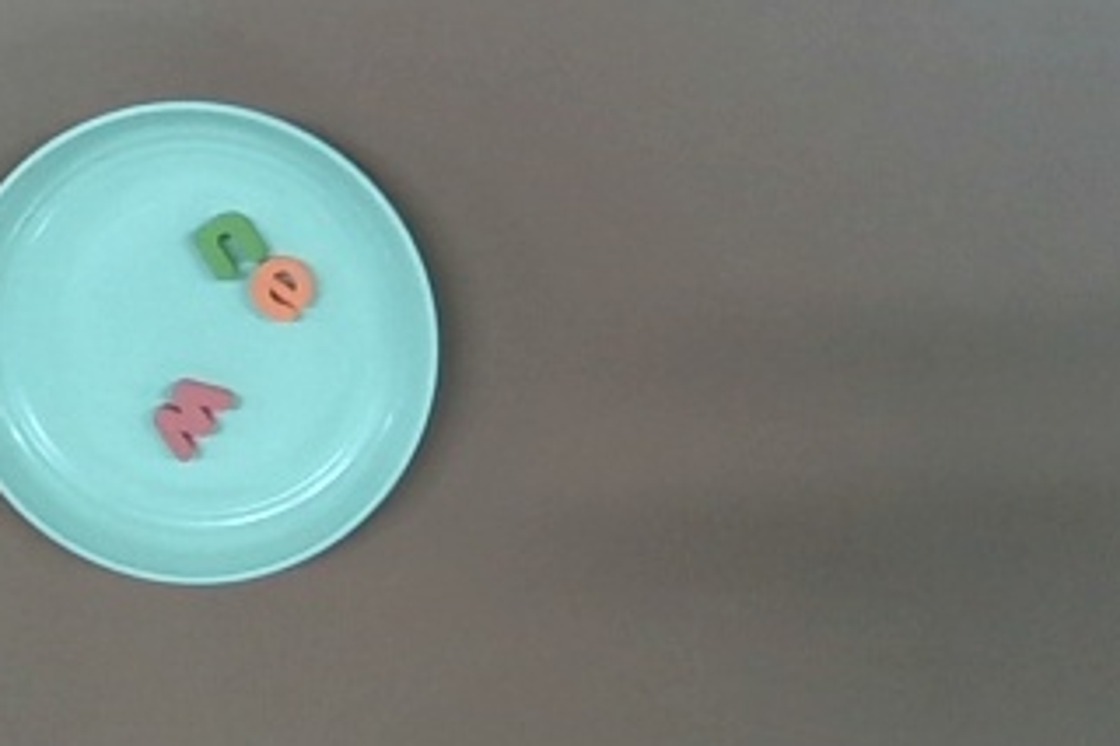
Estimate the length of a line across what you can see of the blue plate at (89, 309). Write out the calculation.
Actual size ≈ 20.0 cm
Edge pixels: (190, 103), (190, 583)
Size in pixels = 583 − 103 = 480 px
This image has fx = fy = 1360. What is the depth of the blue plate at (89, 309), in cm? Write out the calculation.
Distance from the camera = focal length × actual size ÷ size in pixels = 1360 × 20.0 ÷ 480 = 56.7 cm
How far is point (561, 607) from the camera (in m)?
0.59
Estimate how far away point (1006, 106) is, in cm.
54.8
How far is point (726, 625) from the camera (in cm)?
59.6
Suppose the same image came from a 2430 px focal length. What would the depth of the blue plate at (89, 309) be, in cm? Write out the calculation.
Distance from the camera = focal length × actual size ÷ size in pixels = 2430 × 20.0 ÷ 480 = 101.2 cm
